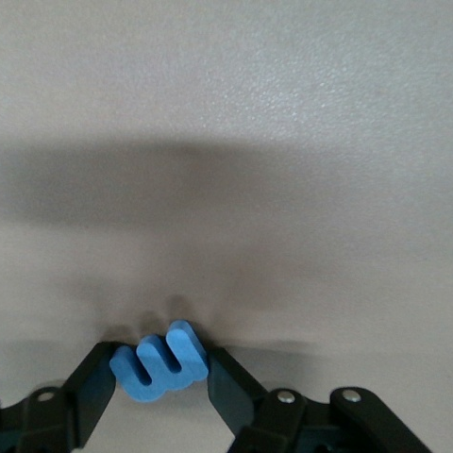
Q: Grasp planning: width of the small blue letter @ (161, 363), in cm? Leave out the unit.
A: 2.4
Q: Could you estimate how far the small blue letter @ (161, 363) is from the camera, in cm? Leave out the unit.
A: 14.1
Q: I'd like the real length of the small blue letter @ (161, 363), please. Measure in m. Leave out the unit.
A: 0.036
